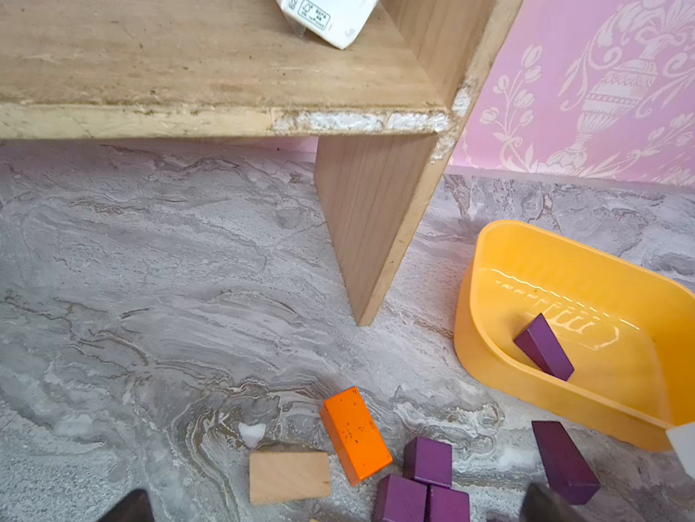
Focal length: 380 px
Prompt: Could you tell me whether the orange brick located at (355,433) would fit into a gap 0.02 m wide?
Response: No.

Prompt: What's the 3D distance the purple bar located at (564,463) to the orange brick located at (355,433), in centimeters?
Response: Roughly 18.1 cm.

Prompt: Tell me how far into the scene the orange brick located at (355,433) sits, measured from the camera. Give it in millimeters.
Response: Roughly 283 mm.

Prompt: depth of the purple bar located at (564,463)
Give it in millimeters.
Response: Roughly 313 mm.

